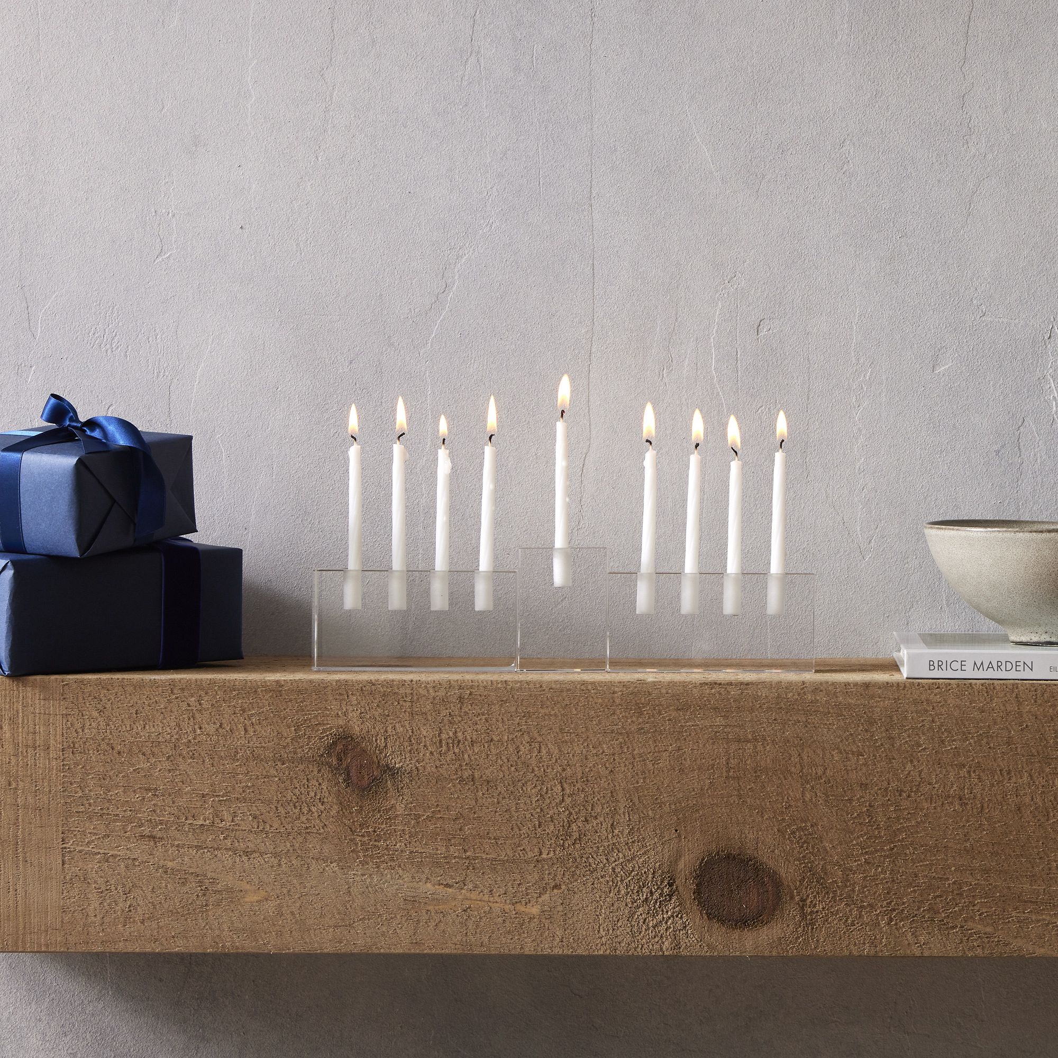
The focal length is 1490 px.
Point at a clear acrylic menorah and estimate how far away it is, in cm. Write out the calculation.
Position in the image: (562, 619)
Edges: (312, 614), (811, 623)
Size in the image = √((811 - 312)² + (623 - 614)²) = 499 px
Real size ≈ 29.4 cm
Depth = focal length × real size / size in the image = 1490 × 29.4 / 499 = 87.8 cm
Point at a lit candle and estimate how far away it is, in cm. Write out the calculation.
Position in the image: (648, 518)
Edges: (644, 611), (648, 402)
Size in the image = √((648 - 644)² + (611 - 402)²) = 209 px
Real size ≈ 12.4 cm
Depth = focal length × real size / size in the image = 1490 × 12.4 / 209 = 88.4 cm
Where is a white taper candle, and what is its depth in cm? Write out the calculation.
Position in the image: (398, 519)
Edges: (398, 608), (400, 397)
Size in the image = √((400 - 398)² + (608 - 397)²) = 211 px
Real size ≈ 12.5 cm
Depth = focal length × real size / size in the image = 1490 × 12.5 / 211 = 88.3 cm
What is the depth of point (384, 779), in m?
0.829
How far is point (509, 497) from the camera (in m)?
0.996
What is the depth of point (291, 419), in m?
1.006
